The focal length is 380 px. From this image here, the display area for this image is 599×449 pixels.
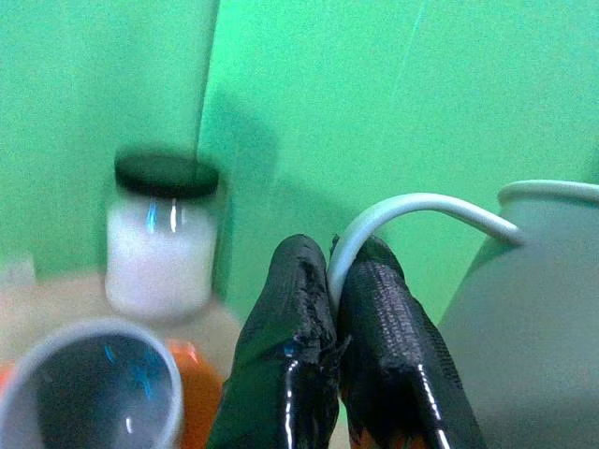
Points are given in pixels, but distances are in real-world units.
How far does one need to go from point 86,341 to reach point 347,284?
215 millimetres

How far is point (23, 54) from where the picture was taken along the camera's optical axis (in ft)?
1.080

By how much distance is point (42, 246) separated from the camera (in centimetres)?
38.7

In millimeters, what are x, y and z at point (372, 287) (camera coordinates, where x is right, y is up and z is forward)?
(13, -12, 68)

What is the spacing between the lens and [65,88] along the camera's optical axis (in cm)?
35.4

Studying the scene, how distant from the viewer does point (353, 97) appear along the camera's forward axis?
0.930 feet

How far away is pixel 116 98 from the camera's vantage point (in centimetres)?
38.2

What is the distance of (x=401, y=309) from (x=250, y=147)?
12.84 inches

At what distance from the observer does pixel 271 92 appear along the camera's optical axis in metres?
0.344

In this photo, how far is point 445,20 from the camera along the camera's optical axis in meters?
0.229

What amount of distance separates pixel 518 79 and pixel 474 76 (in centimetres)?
2.5

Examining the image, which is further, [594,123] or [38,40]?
[38,40]

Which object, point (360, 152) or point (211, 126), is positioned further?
point (211, 126)

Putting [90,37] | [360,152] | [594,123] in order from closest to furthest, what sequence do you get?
[594,123], [360,152], [90,37]

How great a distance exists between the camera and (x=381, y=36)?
0.856ft

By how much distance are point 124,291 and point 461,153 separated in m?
0.328

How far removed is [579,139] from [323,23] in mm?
199

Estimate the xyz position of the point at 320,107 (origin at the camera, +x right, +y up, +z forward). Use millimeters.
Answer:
(18, 92, 306)

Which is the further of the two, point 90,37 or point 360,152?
point 90,37

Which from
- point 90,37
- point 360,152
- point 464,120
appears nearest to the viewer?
point 464,120

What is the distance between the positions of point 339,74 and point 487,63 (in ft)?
0.360

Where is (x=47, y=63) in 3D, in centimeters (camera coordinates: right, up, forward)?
(-22.5, 14.1, 34.0)

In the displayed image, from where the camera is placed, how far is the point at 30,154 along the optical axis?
35.5 cm
